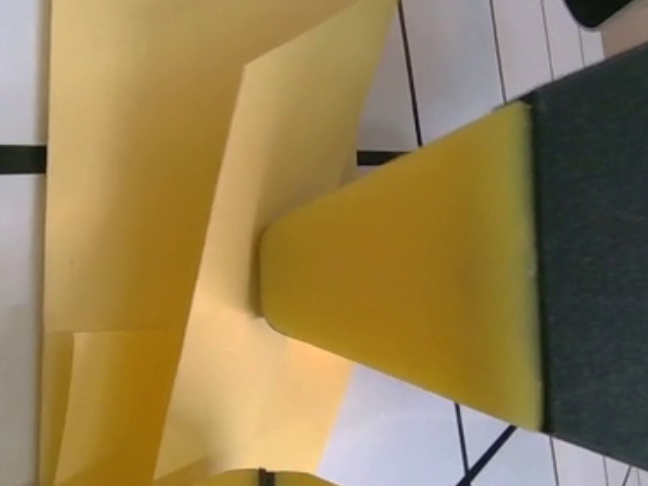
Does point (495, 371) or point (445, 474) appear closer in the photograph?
point (495, 371)

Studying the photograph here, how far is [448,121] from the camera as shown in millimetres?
237

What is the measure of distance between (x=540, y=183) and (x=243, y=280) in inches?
1.95

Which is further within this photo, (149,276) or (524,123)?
(149,276)

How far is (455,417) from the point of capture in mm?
212

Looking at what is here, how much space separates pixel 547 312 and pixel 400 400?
0.113 metres

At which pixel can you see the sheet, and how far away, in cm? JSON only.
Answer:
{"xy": [157, 99], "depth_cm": 11.5}

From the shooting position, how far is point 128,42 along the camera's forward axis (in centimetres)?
11.0

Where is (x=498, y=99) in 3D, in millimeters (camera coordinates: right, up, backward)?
(71, 59, -290)

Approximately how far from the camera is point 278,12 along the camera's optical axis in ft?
0.493

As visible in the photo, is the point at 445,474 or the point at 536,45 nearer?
the point at 445,474

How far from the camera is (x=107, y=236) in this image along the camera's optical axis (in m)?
0.102

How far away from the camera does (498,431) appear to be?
24.5 centimetres

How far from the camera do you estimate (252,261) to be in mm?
108

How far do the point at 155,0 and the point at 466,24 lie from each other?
175 mm

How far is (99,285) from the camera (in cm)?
9.9

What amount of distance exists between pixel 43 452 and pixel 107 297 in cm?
2.4

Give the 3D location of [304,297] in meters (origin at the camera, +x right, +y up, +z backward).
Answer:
(-0.003, -0.007, -0.091)
